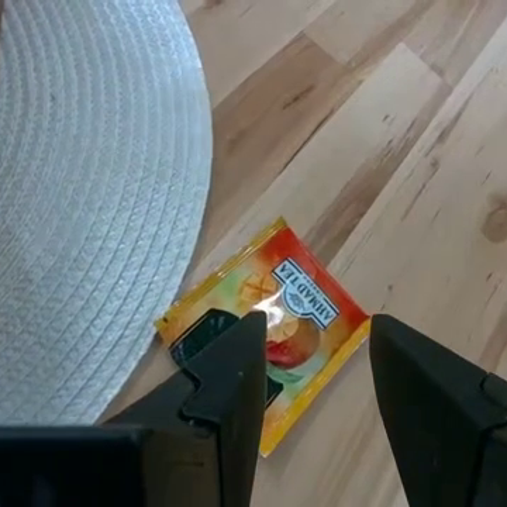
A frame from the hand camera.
The distance separating the orange-yellow tea sachet near <272, 280> from the fingertips is 4 inches.
